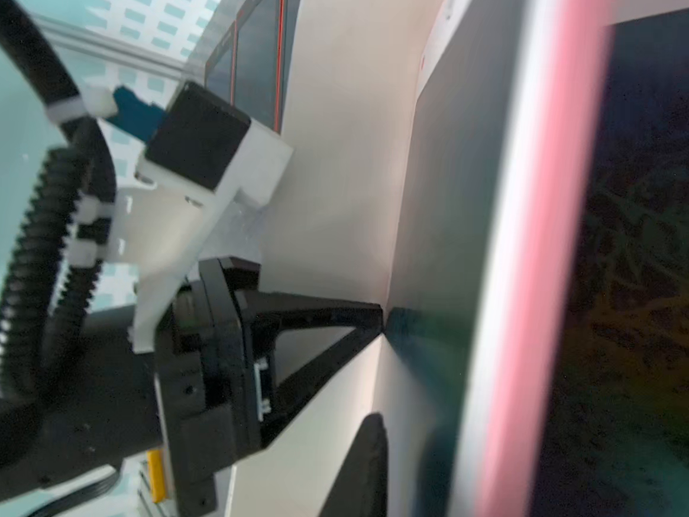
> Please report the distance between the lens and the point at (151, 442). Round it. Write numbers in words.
Nineteen centimetres
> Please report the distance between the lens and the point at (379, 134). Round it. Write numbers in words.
Twenty centimetres
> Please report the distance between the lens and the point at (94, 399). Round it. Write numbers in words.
Eighteen centimetres
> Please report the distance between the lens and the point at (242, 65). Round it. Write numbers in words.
Fifty centimetres
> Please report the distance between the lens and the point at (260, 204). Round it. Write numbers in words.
Eighteen centimetres
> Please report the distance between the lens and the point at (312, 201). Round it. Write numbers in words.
Twenty centimetres
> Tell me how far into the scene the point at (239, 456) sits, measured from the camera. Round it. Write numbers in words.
Nineteen centimetres
